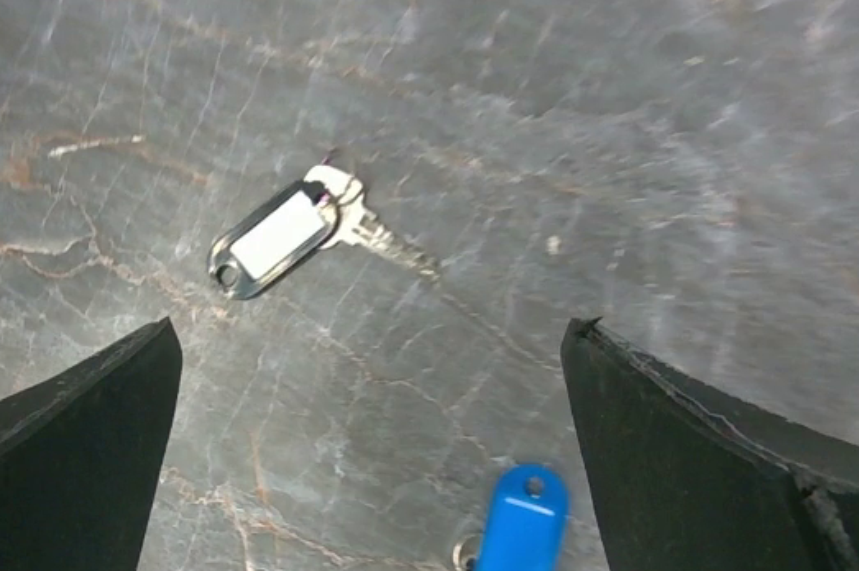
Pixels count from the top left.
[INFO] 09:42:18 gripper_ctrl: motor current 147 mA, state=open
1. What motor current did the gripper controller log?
The gripper controller logged a motor current of 147 mA.
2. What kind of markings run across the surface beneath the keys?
It has thin, irregular white and brownish veins, like marble or stone.
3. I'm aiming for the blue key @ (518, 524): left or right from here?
right
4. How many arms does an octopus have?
Eight arms
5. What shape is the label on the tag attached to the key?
A rectangle
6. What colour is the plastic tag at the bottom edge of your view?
Blue
